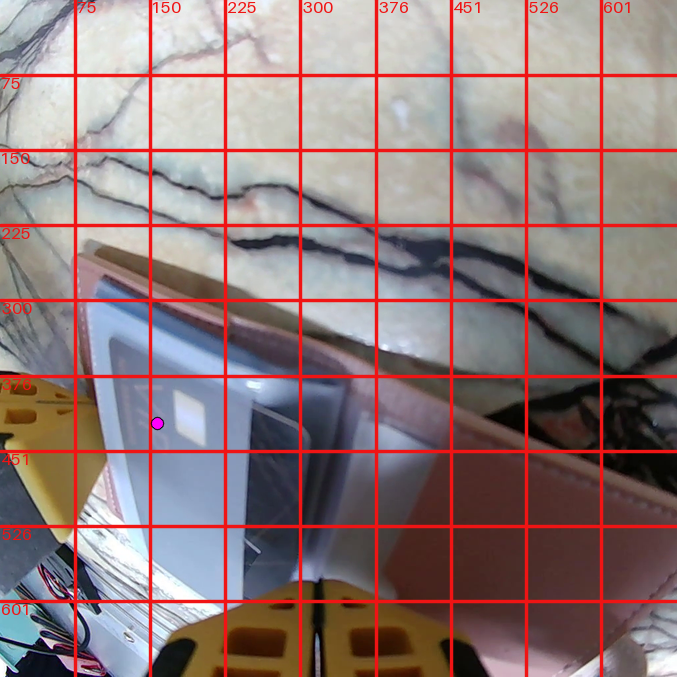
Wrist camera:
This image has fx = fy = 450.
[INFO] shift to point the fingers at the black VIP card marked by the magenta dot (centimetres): left: 4 / up: 2
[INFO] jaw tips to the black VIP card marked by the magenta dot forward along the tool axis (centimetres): 2
